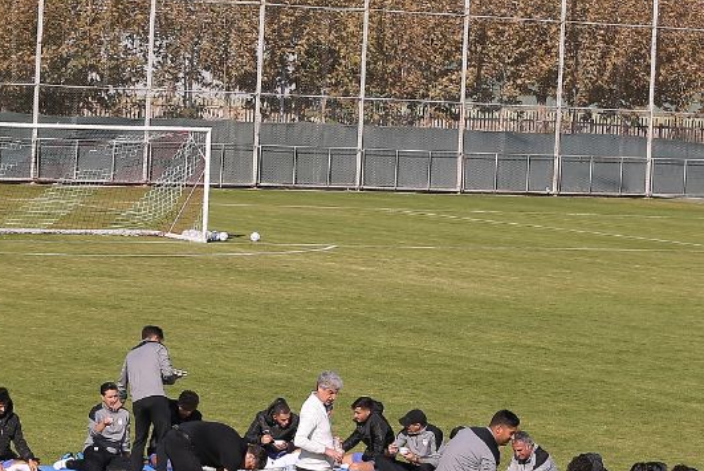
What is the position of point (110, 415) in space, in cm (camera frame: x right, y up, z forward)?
(-305, -228, 2653)

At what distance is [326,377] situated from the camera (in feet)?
78.8

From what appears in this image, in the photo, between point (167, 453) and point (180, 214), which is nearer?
point (167, 453)

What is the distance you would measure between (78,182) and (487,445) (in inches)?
2096

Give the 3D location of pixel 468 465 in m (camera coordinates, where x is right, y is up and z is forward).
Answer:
(1.27, -2.50, 23.12)

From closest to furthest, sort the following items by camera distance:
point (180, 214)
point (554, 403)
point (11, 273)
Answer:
point (554, 403), point (11, 273), point (180, 214)

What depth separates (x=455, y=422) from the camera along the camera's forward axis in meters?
31.6

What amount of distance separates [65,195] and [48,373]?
124ft

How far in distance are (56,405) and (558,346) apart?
12.3m

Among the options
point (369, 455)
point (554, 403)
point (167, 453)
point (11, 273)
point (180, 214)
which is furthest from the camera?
point (180, 214)

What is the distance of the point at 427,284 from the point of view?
166 feet

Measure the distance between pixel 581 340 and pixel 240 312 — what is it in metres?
6.94

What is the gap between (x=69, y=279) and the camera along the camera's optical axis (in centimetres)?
4817

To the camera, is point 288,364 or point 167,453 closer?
point 167,453

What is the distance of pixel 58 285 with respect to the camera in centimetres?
4664

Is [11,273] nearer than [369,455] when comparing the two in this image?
No

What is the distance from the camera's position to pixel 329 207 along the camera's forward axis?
7725 cm

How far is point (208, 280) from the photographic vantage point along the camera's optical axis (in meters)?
49.1

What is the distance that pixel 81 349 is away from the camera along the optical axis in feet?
122

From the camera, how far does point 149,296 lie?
45284 mm

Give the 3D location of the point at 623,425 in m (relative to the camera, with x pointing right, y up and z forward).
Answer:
(4.06, -2.84, 31.85)

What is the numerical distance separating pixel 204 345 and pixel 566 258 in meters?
23.5

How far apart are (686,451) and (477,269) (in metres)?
24.8
